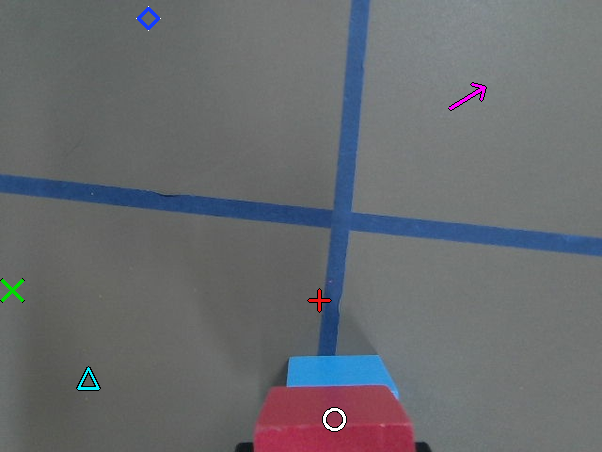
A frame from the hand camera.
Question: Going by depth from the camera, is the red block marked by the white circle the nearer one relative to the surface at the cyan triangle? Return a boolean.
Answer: True

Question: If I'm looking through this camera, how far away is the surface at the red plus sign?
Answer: 241 millimeters

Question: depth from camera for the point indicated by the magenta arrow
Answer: 235 millimeters

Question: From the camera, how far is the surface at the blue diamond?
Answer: 235 millimeters

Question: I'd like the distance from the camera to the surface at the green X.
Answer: 242 millimeters

